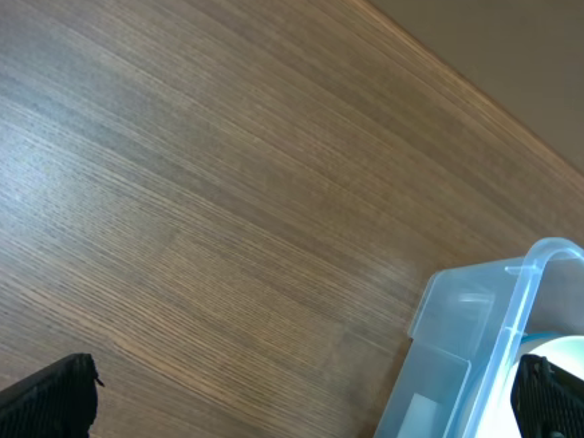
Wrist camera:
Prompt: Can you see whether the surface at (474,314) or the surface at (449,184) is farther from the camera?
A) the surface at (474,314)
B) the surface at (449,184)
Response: B

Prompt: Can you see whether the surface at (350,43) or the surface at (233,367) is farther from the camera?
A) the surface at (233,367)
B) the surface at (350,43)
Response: B

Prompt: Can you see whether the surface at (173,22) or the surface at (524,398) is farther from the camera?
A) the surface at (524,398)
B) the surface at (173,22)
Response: B

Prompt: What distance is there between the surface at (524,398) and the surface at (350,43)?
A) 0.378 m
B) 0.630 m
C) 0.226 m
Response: A

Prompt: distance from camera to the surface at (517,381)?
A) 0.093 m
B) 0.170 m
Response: A

